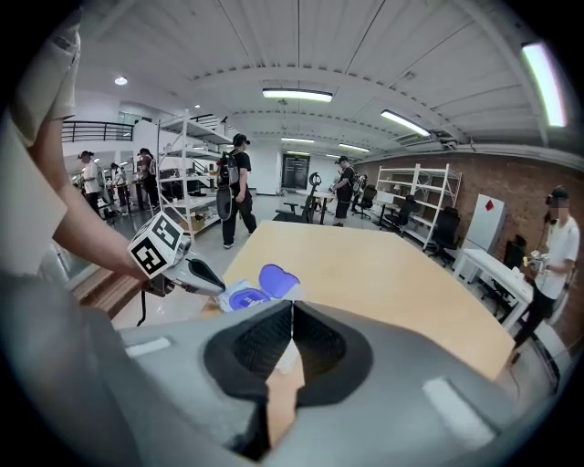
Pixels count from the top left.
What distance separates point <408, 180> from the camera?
About 3.660 m
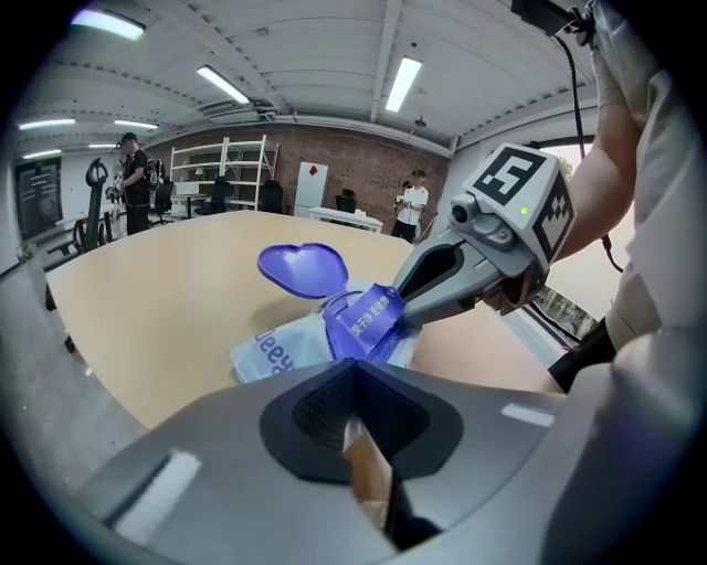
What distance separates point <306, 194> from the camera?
About 3.074 m
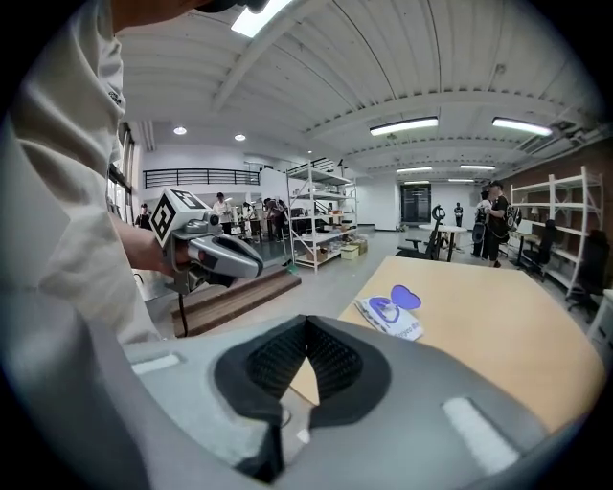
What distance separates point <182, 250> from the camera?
About 0.168 m
